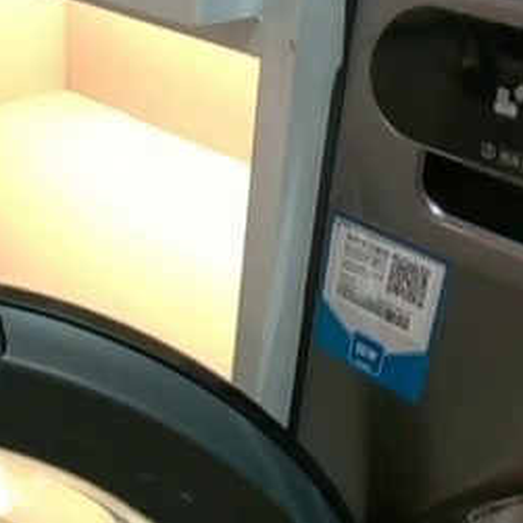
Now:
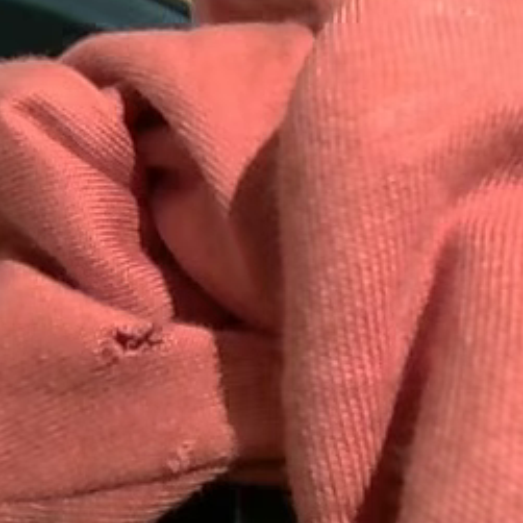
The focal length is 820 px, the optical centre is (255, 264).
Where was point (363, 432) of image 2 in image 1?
out of view
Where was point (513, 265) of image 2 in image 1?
out of view
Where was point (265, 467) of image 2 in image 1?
out of view
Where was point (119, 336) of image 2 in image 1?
out of view
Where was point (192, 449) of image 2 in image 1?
out of view
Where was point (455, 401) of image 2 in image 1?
out of view
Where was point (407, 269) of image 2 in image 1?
out of view
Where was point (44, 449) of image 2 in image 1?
out of view
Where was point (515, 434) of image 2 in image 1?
out of view
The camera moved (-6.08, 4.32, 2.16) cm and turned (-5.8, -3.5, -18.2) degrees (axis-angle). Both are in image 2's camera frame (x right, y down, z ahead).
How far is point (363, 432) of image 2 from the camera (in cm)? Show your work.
Match in image 1: out of view, so can't triangulate
Depth by eye: about 6.8 cm
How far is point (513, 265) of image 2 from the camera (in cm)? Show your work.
Match in image 1: out of view, so can't triangulate
Depth by eye: about 6.8 cm
